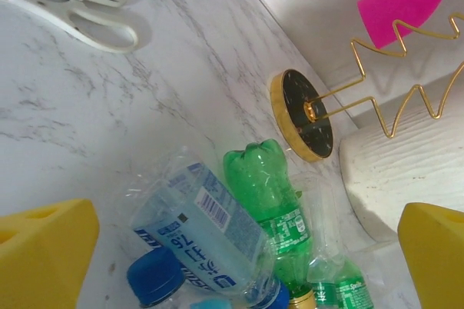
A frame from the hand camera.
Query: Counting sideways only, which of the green bottle at (x=258, y=181) or the blue cap at (x=154, y=277) sits farther from the right side of the frame?
Result: the blue cap
Query: Which side of the blue cap at (x=154, y=277) would you tap to send it away from the middle of the picture, right or left?
Result: right
Query: If the green bottle at (x=258, y=181) and the blue cap at (x=154, y=277) were slid sideways until both sat on one line of sight from the camera, which would block the view of the other, the blue cap at (x=154, y=277) or the green bottle at (x=258, y=181)?
Result: the blue cap
